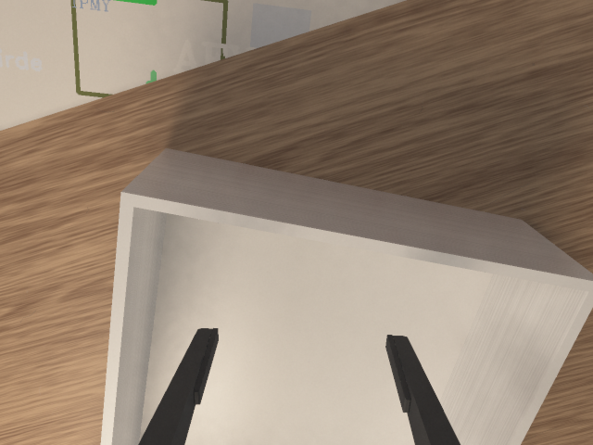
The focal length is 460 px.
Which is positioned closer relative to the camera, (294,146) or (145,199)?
(145,199)

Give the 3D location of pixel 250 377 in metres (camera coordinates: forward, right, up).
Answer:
(0.272, -0.027, -0.091)

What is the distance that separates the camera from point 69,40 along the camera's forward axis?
0.668 ft

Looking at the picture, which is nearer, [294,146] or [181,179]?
[181,179]

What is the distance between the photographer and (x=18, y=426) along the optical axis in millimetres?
284

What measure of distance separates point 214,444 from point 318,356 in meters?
0.092

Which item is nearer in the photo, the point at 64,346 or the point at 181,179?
the point at 181,179

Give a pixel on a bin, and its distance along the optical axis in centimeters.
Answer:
[329, 308], 25.5 centimeters

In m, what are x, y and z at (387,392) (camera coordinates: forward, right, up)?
(0.279, 0.055, -0.103)

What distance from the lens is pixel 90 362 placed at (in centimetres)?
26.8

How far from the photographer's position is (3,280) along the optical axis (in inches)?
9.69

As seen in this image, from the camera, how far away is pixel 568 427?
0.299 meters

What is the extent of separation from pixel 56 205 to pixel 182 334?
9.5cm

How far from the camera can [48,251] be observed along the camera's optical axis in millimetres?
241

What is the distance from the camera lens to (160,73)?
21.0cm

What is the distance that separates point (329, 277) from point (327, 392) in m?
0.078

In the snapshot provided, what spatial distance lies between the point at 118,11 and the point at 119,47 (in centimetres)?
1.5

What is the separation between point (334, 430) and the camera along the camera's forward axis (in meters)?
0.289
